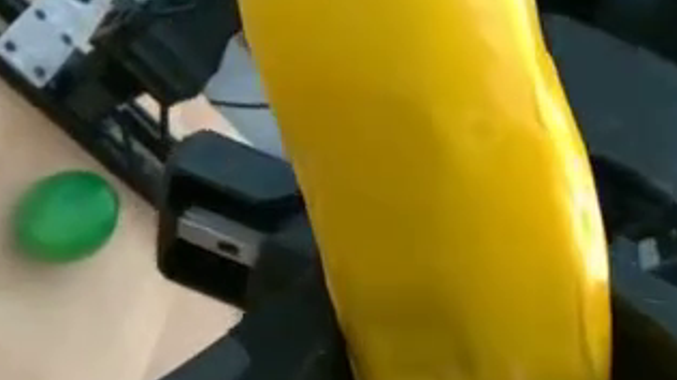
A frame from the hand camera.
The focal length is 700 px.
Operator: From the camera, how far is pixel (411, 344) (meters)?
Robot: Looks like 0.077 m.
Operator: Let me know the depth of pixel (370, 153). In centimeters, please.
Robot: It's 7.1 cm away.
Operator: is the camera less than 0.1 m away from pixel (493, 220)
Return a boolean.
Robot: True
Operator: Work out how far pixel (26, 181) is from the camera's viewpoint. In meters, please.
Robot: Pixel (26, 181) sits about 0.587 m away.
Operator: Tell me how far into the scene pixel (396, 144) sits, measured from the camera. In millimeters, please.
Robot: It's roughly 70 mm from the lens.
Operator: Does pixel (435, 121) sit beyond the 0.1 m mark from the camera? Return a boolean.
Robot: False
